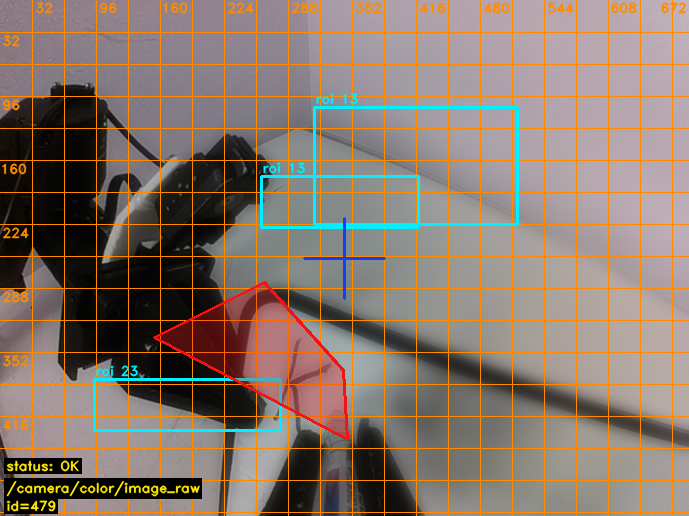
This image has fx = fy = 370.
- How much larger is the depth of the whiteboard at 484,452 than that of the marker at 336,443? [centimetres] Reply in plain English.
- Subtracting the depth of the marker at 336,443 from that of the whiteboard at 484,452 gives 3.6 centimetres.
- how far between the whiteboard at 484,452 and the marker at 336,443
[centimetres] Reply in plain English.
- The distance of the whiteboard at 484,452 from the marker at 336,443 is about 7.4 centimetres.
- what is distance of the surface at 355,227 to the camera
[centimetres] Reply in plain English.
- In camera coordinates, the surface at 355,227 has a depth of 50.8 centimetres.
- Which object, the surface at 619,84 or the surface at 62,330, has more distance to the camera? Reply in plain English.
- Of the surface at 619,84 and the surface at 62,330, the camera is farther from the surface at 619,84.
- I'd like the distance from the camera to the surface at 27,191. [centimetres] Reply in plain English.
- The camera is separated from the surface at 27,191 by 16.0 centimetres.
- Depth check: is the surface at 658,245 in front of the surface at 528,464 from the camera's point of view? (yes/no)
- No
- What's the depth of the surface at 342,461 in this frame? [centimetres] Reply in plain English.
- As far as I can tell, the surface at 342,461 is 7.8 centimetres from the camera.
